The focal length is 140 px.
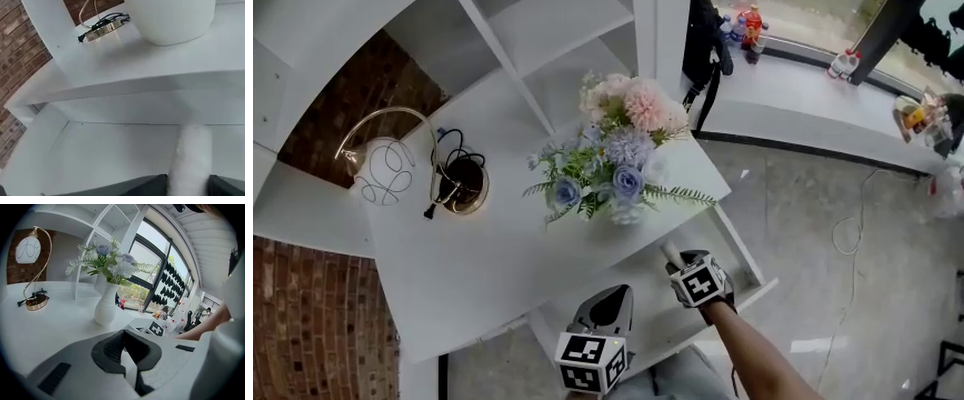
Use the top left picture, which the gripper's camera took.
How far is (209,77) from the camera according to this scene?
83 mm

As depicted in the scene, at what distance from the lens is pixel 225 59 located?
0.266 ft

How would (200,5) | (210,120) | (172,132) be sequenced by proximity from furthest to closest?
(172,132) → (210,120) → (200,5)

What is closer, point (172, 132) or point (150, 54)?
point (150, 54)

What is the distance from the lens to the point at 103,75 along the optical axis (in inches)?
6.38

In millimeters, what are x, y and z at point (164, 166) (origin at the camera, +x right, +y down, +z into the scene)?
(54, 100, 180)

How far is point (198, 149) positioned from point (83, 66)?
0.714ft

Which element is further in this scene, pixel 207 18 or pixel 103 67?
pixel 103 67

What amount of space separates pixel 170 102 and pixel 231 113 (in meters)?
0.09

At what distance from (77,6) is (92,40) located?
65.8cm

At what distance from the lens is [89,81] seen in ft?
0.56

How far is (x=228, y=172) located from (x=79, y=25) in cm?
104.3

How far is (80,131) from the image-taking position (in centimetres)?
35.8

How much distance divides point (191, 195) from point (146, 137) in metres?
0.16

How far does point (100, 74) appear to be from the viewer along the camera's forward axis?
17.1 centimetres

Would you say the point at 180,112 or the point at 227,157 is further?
the point at 180,112

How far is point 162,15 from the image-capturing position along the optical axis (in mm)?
123

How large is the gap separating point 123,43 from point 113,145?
0.19 m

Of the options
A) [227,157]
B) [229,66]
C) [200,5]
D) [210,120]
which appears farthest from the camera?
[210,120]

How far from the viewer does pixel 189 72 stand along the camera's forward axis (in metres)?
0.09

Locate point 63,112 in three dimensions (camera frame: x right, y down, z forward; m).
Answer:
(-0.161, 0.035, 0.395)

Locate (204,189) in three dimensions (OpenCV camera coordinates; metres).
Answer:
(0.053, 0.068, 0.074)

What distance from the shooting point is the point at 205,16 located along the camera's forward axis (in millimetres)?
113
